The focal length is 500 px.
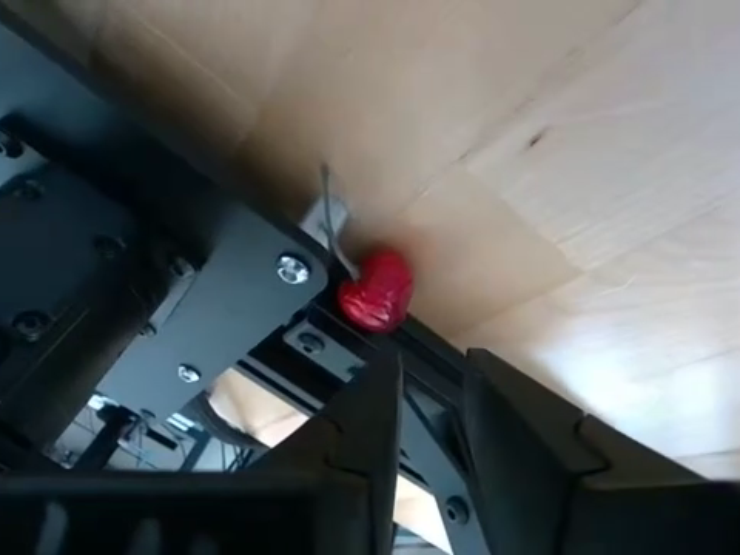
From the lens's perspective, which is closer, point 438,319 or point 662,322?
point 662,322

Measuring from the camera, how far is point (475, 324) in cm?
16.5

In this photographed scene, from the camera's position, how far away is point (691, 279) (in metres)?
0.127

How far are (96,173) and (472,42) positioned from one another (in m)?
0.098

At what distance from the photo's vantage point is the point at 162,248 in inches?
5.71

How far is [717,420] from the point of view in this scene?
159mm

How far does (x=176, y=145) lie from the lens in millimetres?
127

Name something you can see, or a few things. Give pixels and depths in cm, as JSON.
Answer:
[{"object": "red berry", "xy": [376, 290], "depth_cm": 15.0}]

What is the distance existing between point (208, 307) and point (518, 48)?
0.119 m

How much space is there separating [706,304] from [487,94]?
82 mm

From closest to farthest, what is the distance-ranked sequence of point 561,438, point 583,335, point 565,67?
point 561,438
point 565,67
point 583,335

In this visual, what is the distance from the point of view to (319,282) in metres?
0.142

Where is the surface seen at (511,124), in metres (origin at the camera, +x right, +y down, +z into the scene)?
(0.033, -0.035, 0.115)

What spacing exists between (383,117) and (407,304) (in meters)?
0.059

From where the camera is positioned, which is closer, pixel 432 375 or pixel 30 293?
pixel 30 293

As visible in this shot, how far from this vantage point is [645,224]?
121 mm

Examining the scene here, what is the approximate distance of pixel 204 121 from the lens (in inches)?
5.66

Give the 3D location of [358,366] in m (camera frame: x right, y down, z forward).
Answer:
(-0.004, 0.029, 0.164)
